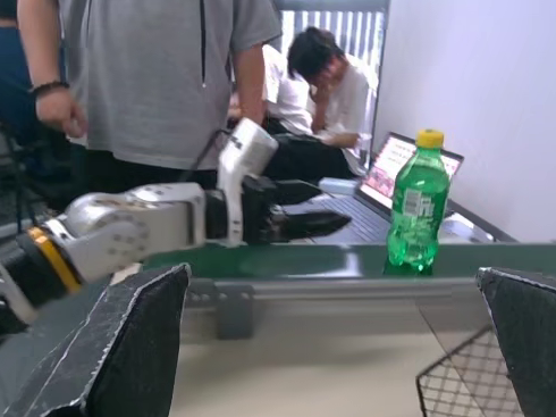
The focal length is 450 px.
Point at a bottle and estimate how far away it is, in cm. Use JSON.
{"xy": [423, 181], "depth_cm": 49.3}
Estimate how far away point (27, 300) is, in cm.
32.6
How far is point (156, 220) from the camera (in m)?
0.378
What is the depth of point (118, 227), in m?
0.355
